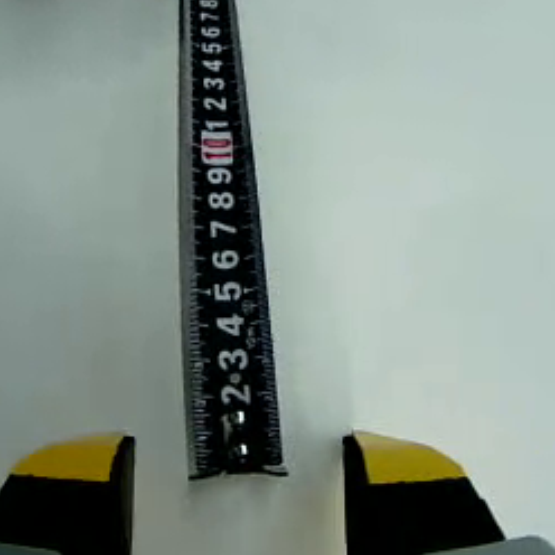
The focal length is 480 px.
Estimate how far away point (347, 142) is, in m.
0.170
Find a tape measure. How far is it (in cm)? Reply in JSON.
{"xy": [231, 381], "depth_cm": 11.7}
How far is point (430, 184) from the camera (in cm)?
16.0
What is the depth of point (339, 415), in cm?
13.0
